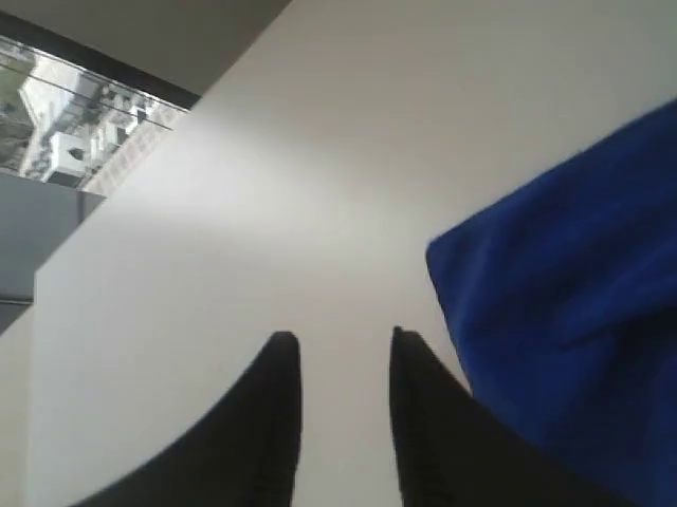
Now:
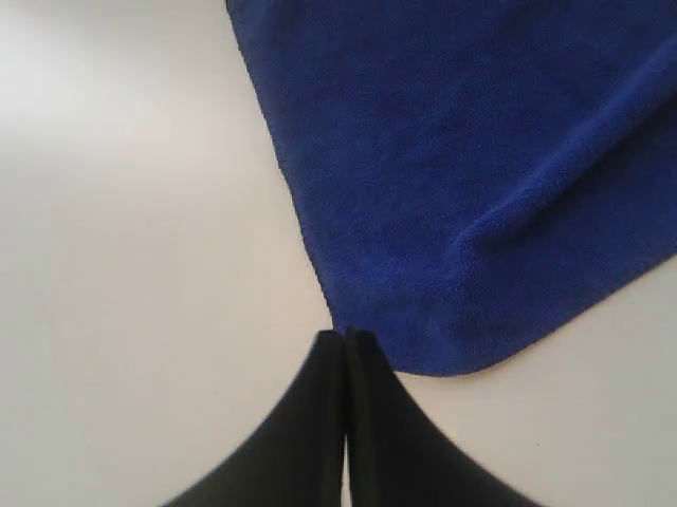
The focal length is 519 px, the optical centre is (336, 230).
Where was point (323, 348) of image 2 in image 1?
on the gripper
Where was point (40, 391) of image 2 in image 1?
out of view
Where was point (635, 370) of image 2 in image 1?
out of view
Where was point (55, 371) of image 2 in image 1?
out of view
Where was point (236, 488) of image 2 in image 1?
on the gripper
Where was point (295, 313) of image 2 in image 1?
out of view
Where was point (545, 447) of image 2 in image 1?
out of view
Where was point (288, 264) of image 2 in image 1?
out of view
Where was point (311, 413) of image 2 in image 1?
on the gripper
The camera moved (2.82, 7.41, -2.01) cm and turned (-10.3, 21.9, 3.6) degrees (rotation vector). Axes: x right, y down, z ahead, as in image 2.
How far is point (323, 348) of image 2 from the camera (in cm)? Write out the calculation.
Same point in image 1: it moves with the camera, so can't triangulate
Depth ~ 10.4 cm
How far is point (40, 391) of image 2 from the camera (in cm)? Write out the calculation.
Same point in image 1: out of view, so can't triangulate
Depth ~ 34.8 cm
